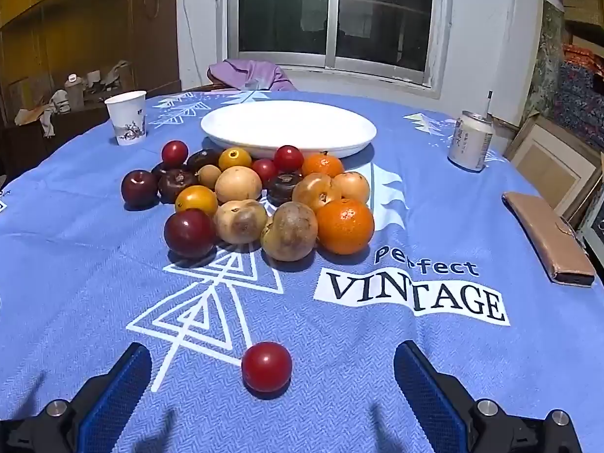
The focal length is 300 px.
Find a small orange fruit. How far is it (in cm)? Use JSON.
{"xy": [346, 224], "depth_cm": 21.5}
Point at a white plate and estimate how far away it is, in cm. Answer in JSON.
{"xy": [259, 127], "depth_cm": 44.7}
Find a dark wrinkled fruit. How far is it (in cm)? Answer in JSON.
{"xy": [174, 180], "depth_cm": 28.9}
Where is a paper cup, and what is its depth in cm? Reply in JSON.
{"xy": [125, 107], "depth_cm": 39.5}
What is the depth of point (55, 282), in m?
0.202
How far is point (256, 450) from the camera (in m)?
0.125
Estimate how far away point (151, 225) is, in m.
0.261
